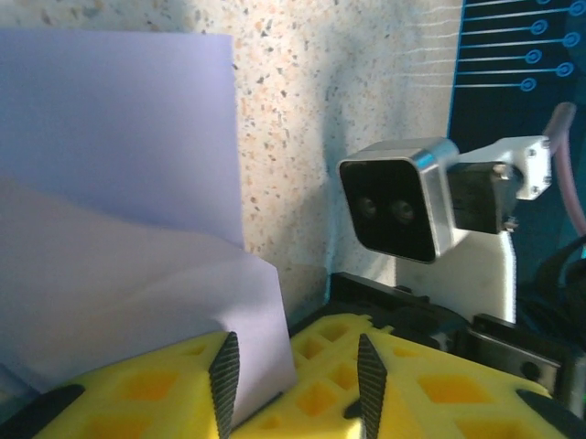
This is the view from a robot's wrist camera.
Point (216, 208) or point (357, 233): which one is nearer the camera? Going with point (216, 208).
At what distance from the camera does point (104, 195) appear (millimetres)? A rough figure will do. Looks like 69 mm.
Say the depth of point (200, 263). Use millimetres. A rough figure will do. 95 mm, roughly.
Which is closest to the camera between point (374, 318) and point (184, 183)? Point (184, 183) is nearer the lens.
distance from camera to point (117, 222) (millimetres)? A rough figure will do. About 73 mm from the camera.
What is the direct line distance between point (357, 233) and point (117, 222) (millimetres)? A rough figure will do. approx 104 mm
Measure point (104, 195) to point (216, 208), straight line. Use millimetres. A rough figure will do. Approximately 33 mm.
